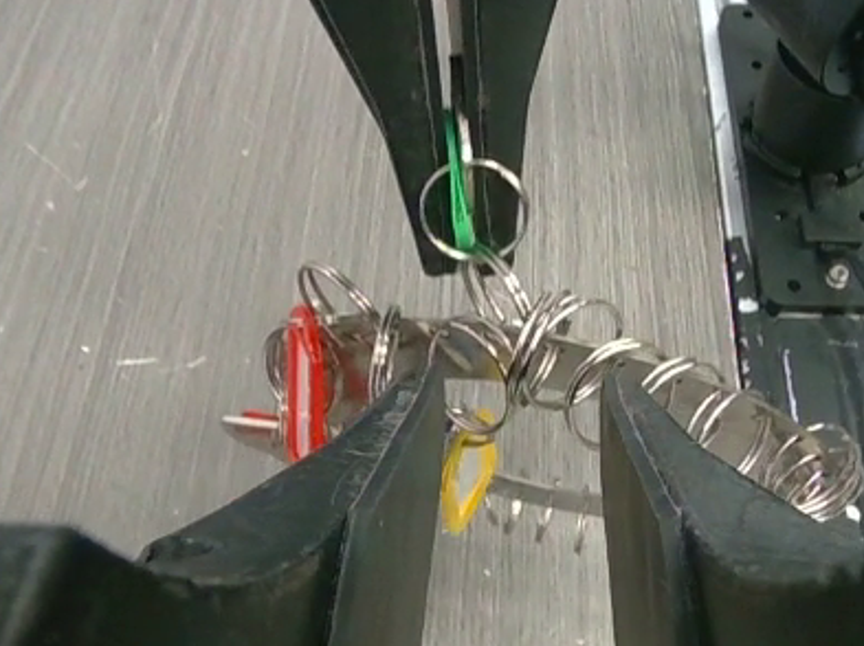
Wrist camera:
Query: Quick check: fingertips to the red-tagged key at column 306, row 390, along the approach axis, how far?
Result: 2.1 centimeters.
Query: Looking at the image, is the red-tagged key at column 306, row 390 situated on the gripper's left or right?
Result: Left.
